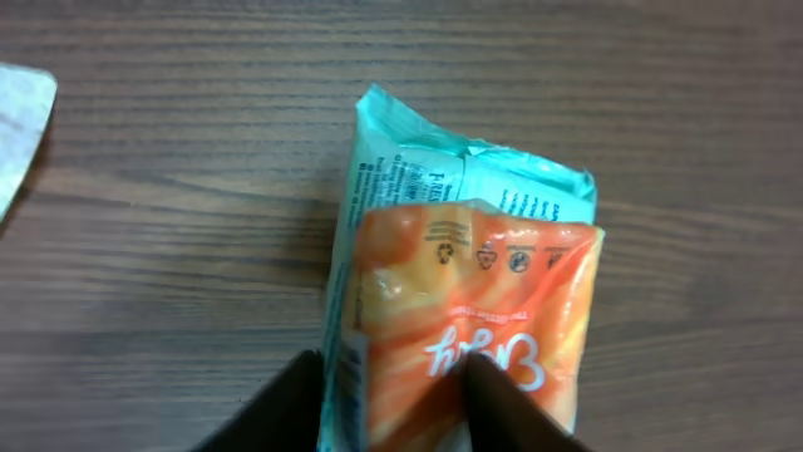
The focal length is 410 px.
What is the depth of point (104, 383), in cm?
18.3
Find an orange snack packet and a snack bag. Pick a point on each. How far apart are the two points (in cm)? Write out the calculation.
Orange snack packet: pixel (472, 278), depth ~ 8.5 cm
Snack bag: pixel (419, 165), depth ~ 10.0 cm
Gap in the image plane ~ 2.8 cm
Depth gap = 10.0 - 8.5 = 1.5 cm
Total distance = sqrt(gap in the image plane**2 + depth gap**2) = sqrt(2.8**2 + 1.5**2) = 3.2 cm
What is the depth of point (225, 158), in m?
0.195
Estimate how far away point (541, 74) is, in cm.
23.3
